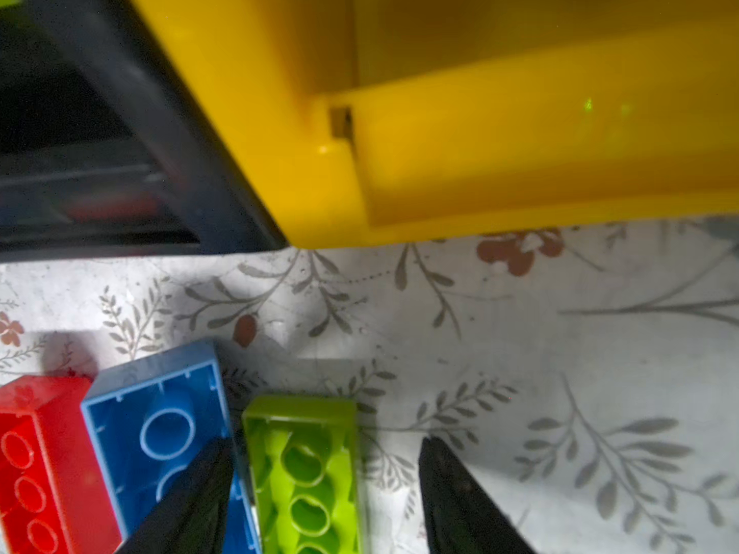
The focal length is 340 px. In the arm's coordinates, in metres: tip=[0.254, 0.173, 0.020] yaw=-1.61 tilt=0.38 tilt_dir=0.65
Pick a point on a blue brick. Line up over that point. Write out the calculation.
Blue brick: at (155, 410)
Going straight down, the gripper lands at: (333, 453)
Error right in the picture ≈ -0.049 m
Error up in the picture ≈ 0.012 m
Picture right, in the arm's axes = (cos(yaw), sin(yaw)) = (cos(-1.61), sin(-1.61)) = (-0.039, -0.999)
Picture up, in the arm's axes = (-sin(yaw), cos(yaw)) = (0.999, -0.039)
Move = error right × picture right + error up × picture up = -0.049 × (-0.039, -0.999) + 0.012 × (0.999, -0.039) = (0.014, 0.048) m
New position = tip + move = (0.254, 0.173) + (0.014, 0.048) = (0.268, 0.221) m
Length of the move = √(0.014² + 0.048²) = 0.050 m
Lined up to begin with (within 0.02 m)? 0.050 ≥ 0.02, so no
